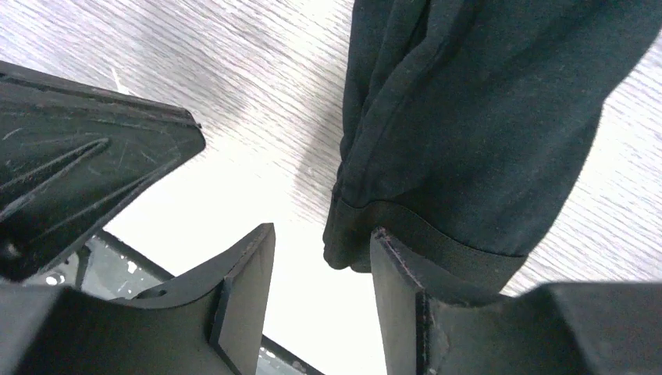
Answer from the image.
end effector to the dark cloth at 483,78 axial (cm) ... 2
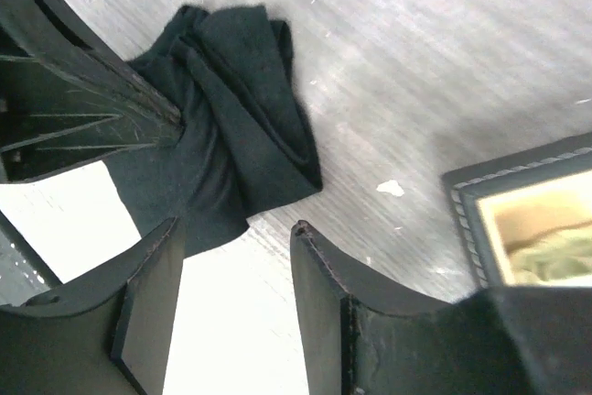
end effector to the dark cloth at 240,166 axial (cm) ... 5
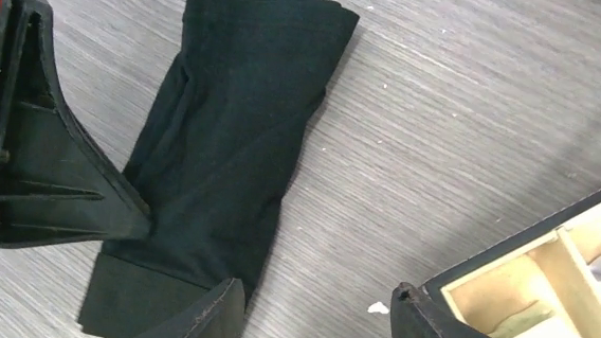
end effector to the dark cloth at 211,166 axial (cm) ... 11
